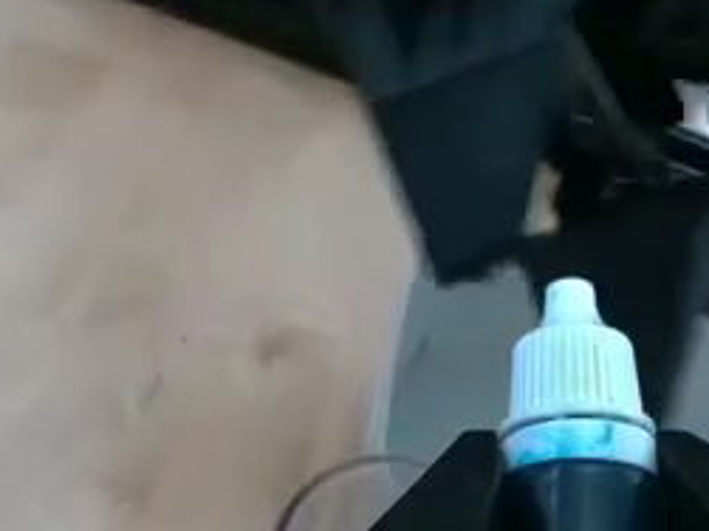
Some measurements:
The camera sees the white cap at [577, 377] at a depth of ten centimetres.
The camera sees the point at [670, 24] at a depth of nineteen centimetres.
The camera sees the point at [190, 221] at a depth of forty-one centimetres.
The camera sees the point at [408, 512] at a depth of eight centimetres.
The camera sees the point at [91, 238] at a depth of thirty-nine centimetres.
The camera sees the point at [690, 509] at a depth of eight centimetres.
